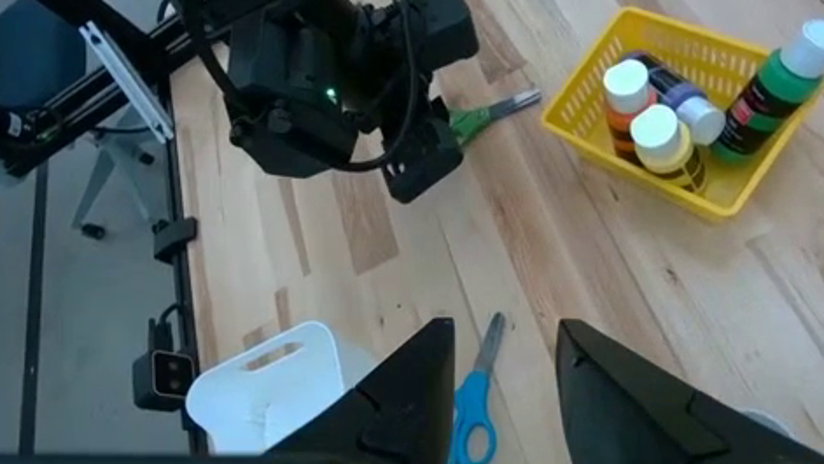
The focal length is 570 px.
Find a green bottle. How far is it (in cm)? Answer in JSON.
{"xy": [786, 83], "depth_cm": 33.4}
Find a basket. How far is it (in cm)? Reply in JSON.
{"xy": [711, 58], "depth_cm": 39.7}
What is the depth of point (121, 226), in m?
2.008
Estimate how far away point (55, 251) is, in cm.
212.9
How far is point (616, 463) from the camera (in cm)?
7.5
